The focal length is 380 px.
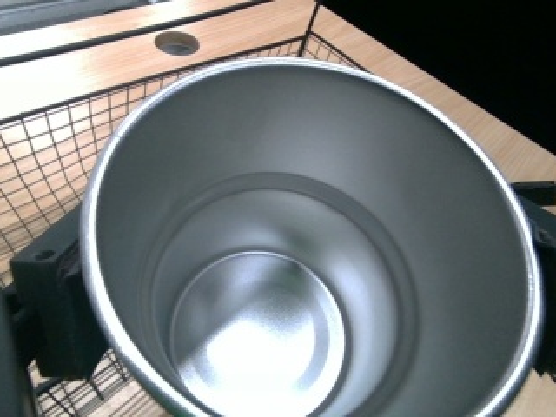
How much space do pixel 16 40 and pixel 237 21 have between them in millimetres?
247

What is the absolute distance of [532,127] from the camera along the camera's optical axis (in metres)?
0.699

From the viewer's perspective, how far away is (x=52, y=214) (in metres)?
0.266

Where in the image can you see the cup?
(282,261)

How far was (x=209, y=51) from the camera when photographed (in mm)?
431

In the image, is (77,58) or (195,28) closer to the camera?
(77,58)

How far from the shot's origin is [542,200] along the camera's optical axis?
1.137ft

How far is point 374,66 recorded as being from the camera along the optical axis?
0.481 meters

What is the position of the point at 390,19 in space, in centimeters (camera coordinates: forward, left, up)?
(74.6, -22.2, 37.4)

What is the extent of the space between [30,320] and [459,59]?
0.807 metres

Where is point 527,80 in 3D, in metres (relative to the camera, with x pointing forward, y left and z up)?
(0.657, -0.436, 0.224)

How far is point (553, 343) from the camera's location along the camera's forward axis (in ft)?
0.223

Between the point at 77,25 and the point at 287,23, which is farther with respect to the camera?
the point at 287,23

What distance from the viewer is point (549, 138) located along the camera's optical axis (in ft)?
2.263

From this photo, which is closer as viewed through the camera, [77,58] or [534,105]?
[77,58]

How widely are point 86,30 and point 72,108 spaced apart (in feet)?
0.437

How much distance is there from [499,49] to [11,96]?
72.4 cm

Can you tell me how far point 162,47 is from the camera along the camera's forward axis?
438 mm
